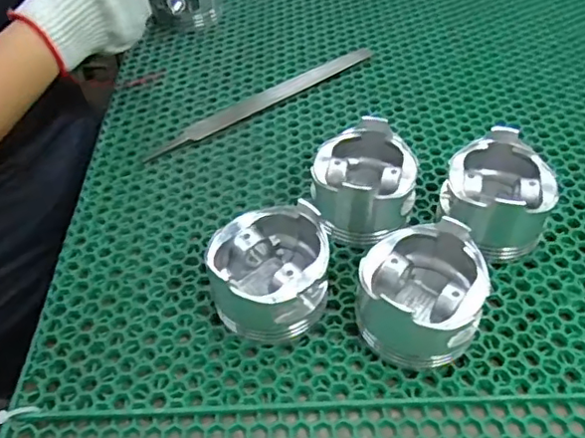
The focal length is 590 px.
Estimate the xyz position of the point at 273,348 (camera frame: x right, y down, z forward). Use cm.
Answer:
(-1.2, 7.9, 35.6)

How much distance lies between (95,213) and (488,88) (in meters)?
0.358

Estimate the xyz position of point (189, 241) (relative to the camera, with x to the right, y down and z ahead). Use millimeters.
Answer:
(-73, 16, 418)

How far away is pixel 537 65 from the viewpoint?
555 mm

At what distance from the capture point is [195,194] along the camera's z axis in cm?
45.2

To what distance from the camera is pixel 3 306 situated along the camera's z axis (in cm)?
58.6

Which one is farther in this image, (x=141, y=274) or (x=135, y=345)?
(x=141, y=274)

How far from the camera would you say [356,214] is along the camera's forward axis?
39.8cm

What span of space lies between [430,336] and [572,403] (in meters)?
0.097

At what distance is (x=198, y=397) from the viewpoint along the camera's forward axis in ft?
1.102

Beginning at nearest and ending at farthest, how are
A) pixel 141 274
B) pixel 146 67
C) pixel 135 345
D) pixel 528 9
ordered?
pixel 135 345
pixel 141 274
pixel 146 67
pixel 528 9

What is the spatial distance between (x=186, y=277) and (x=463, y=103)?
0.292m

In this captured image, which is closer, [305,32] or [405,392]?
[405,392]

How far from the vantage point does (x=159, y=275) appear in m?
0.398

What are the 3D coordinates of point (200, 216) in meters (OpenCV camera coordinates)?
(-0.068, -0.002, 0.435)

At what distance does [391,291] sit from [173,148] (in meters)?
0.233

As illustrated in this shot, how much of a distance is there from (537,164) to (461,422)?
0.596 feet

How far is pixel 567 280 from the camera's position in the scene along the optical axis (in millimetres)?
388

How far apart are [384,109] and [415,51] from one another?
10.1 cm

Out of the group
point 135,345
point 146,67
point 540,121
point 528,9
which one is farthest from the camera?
point 528,9

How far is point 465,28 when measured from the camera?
23.89 inches

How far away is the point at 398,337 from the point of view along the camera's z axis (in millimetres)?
322
